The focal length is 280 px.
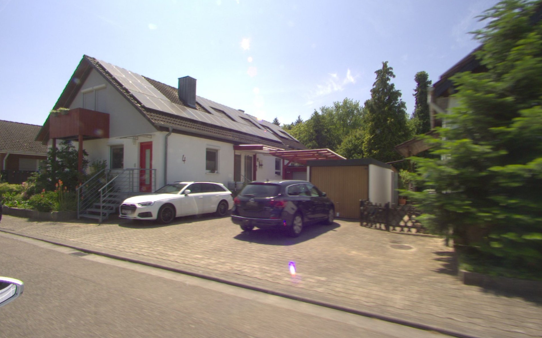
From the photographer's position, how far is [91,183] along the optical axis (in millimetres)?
11873

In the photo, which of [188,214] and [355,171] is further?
[355,171]

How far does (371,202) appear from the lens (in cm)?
1111

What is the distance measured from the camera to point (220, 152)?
15204 millimetres

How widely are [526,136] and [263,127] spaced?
781 inches

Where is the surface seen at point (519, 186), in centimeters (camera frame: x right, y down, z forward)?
(346, 24, 389)

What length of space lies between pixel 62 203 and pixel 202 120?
23.1ft

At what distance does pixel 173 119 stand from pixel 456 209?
11463 mm

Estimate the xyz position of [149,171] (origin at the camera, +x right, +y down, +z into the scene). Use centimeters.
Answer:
(-536, 11, 1242)

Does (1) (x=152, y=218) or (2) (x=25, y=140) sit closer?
(1) (x=152, y=218)

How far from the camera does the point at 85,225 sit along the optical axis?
911 cm

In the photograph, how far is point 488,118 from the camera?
465 cm

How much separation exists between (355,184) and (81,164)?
11958mm

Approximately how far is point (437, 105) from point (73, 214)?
12.6 m

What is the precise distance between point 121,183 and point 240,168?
652 cm

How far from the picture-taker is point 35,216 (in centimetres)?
1084

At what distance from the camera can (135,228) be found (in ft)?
27.8

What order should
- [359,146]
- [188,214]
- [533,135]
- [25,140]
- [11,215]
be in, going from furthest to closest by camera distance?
[359,146], [25,140], [11,215], [188,214], [533,135]

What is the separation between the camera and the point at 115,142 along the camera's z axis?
13.3 meters

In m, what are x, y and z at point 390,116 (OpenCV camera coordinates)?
(10.12, -4.31, 23.79)

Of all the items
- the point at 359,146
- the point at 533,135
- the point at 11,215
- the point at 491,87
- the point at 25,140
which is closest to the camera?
the point at 533,135

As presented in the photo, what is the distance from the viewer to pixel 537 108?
448 centimetres

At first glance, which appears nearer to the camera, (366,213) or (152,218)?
(152,218)
